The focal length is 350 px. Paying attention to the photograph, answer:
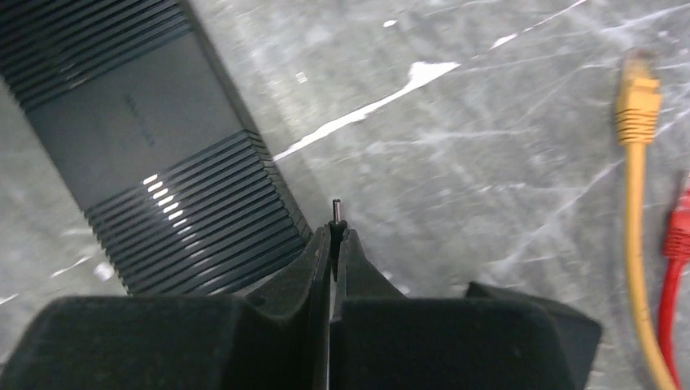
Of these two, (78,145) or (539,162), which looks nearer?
(78,145)

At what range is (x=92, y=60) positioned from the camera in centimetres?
11.9

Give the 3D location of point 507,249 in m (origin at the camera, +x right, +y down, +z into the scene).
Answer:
(0.072, 0.026, 0.162)

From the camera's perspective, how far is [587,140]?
0.161m

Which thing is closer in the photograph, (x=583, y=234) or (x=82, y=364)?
(x=82, y=364)

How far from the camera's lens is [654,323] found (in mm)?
169

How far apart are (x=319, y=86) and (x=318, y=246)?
0.071 m

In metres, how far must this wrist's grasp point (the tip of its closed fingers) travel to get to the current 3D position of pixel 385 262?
0.026

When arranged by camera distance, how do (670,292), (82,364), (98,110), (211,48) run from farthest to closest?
(670,292) → (211,48) → (98,110) → (82,364)

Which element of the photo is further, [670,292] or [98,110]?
[670,292]

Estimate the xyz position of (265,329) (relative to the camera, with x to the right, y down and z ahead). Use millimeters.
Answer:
(-10, 16, 42)

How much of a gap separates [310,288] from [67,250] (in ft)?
0.421

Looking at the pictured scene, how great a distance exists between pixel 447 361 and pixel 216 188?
0.369 ft

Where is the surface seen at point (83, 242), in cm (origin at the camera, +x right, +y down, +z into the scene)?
(-11.4, 2.1, 14.9)

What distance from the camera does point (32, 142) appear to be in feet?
0.475

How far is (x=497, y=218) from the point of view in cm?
16.1

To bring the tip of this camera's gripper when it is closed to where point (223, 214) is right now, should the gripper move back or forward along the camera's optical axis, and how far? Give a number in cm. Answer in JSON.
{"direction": "back", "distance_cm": 2.3}

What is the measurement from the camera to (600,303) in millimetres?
168

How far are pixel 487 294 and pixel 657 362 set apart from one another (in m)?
0.080

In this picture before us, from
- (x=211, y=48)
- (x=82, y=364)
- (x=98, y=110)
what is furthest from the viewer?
(x=211, y=48)

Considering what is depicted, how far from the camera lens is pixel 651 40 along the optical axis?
0.160 m

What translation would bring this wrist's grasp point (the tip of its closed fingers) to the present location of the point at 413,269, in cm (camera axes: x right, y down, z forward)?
(3.4, 1.6, 1.1)

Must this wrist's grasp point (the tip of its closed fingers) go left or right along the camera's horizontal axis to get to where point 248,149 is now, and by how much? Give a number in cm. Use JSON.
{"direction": "left", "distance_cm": 3.1}

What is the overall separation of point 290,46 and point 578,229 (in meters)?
0.155

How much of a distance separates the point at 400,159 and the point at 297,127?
0.047 meters

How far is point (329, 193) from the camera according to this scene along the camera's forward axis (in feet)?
0.508

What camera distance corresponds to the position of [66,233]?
0.148m
